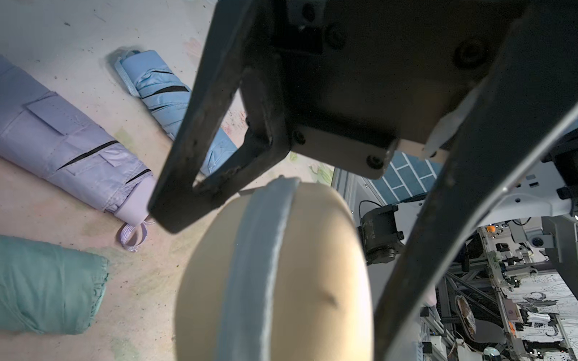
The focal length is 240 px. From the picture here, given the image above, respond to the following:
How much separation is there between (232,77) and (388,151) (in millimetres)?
66

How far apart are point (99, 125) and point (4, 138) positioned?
6.6 centimetres

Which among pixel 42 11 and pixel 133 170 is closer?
pixel 133 170

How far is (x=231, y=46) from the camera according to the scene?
0.282ft

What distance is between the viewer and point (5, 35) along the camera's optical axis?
23.6 cm

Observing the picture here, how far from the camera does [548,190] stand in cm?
28.2

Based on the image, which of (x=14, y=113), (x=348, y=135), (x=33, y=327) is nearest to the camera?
(x=348, y=135)

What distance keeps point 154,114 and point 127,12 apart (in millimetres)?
146

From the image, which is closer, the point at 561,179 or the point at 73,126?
the point at 73,126

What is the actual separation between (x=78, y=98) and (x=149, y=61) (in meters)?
0.082

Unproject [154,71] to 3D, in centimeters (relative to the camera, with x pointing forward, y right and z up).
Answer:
(29.8, -15.6, 11.7)

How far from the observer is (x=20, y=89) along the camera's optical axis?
198 mm

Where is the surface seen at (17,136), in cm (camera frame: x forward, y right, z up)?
(18.7, -20.3, 3.0)

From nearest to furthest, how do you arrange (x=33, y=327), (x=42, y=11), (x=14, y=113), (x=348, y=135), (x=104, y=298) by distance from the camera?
(x=348, y=135) < (x=33, y=327) < (x=14, y=113) < (x=104, y=298) < (x=42, y=11)

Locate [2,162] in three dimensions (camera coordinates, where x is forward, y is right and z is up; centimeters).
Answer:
(20.0, -23.2, 1.4)

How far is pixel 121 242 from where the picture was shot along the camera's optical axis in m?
0.236

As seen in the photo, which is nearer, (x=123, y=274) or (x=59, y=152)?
(x=59, y=152)

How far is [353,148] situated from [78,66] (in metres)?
0.313

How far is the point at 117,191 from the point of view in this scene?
0.735ft

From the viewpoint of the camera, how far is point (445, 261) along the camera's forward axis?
5.9 cm

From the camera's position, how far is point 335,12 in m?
0.082

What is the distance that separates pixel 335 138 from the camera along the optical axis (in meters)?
0.111

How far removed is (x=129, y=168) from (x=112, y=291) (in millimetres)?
110
